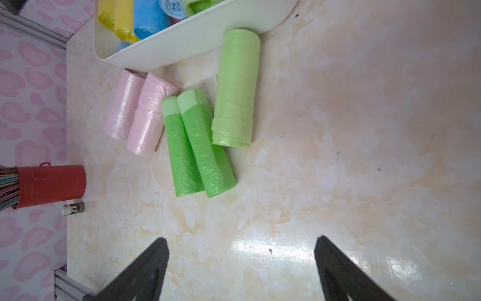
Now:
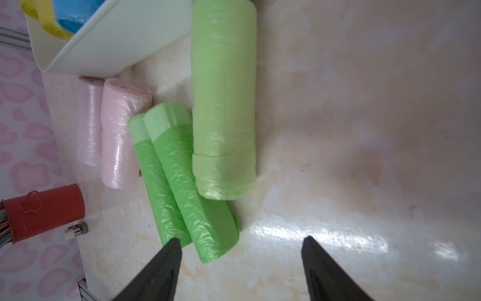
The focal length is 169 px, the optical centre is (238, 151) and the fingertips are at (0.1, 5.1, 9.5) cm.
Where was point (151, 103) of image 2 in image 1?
[178, 92]
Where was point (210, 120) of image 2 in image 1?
[229, 95]
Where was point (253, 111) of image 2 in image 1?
[253, 96]
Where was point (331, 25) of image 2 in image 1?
[300, 54]
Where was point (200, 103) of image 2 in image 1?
[223, 86]
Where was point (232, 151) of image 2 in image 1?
[240, 115]
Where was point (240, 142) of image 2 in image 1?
[245, 111]
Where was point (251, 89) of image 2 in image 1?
[254, 83]
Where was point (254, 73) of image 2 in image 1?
[256, 75]
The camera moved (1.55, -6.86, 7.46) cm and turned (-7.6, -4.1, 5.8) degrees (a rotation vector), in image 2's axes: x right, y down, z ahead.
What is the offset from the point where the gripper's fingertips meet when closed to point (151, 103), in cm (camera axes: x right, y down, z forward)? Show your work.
Match in image 1: (178, 92)
Lens distortion: small
With the camera's turn undone = (178, 92) rotated by (7.6, 4.1, -5.8) degrees = (182, 73)
Parallax in x = 182 − 151 = 31 px
Pixels from centre = 182 − 238 = -56 px
Depth = (focal length × move right − pixels from centre × move ahead) / parallax = (169 × 1.55 − (-56) × 7.46) / 31 = (261.95 − (-417.76)) / 31 = 679.71 / 31 = 21.9 cm
Right of the camera ≈ -11.3 cm
Down from the camera ≈ -5.8 cm
Offset = (right, down, depth) − fingertips = (-11.3, -5.8, 21.9) − (0.1, 5.1, 9.5) = (-11.4, -10.9, 12.4) cm
Would the fingertips close on that exact spot? no
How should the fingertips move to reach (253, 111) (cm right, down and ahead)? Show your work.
Match in image 1: (253, 96)
Lens distortion: small, but non-square pixels can throw off triangulation
Estimated depth ≈ 13.5 cm
Right of the camera ≈ 1.2 cm
Down from the camera ≈ -3.0 cm
Offset = (right, down, depth) − fingertips = (1.2, -3.0, 13.5) − (0.1, 5.1, 9.5) = (1.1, -8.1, 4.0) cm
Would the fingertips close on that exact spot? no
